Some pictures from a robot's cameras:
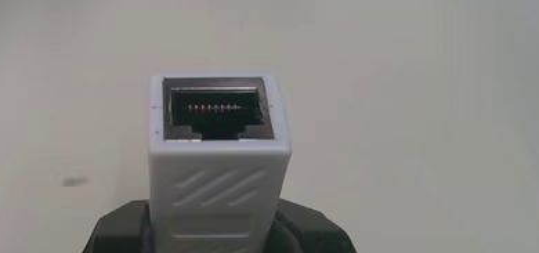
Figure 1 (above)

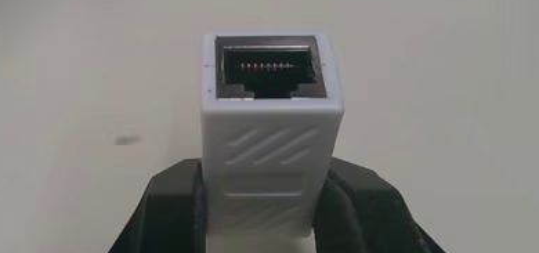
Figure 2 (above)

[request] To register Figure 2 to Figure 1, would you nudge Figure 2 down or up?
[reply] Down.
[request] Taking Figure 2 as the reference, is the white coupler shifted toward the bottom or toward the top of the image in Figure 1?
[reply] Toward the bottom.
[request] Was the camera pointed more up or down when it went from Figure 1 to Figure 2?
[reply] Down.
